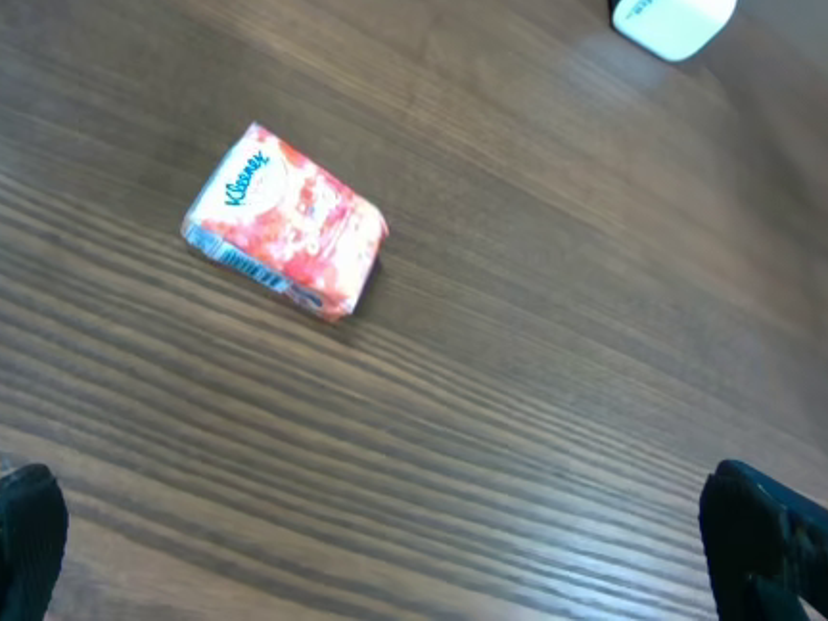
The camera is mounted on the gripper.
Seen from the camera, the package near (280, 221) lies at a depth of 0.24 m.
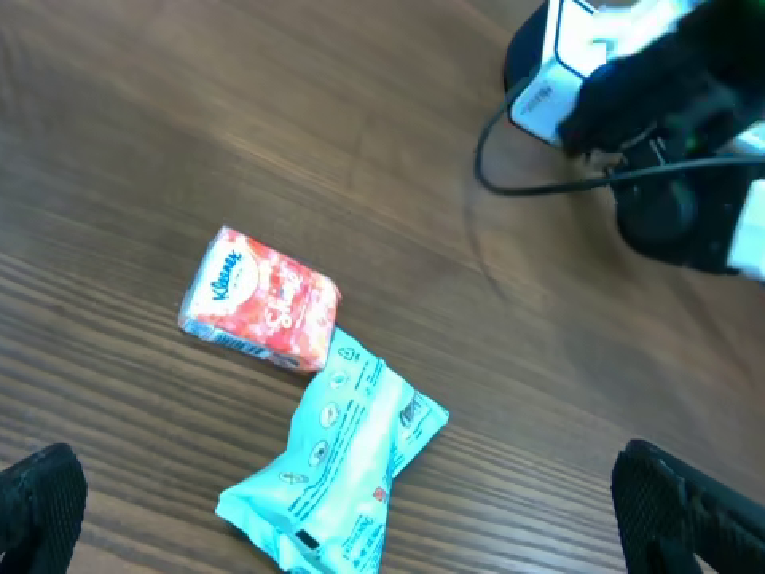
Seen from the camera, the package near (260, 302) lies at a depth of 0.25 m.
